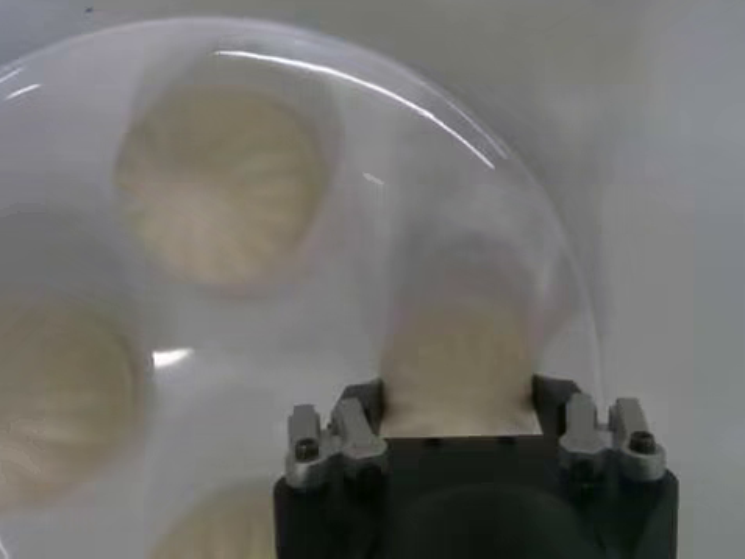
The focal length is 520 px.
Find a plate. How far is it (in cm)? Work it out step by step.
Pixel: (438, 228)
Edges: (132, 25), (280, 463)
Size in the image = sqrt((280 - 132)**2 + (463 - 25)**2) = 462 px
Physical size ~ 19.6 cm
Depth = focal length * physical size / size in the image = 520 * 19.6 / 462 = 22.1 cm
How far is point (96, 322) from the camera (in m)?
0.218
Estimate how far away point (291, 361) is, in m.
0.234
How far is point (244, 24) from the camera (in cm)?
21.2
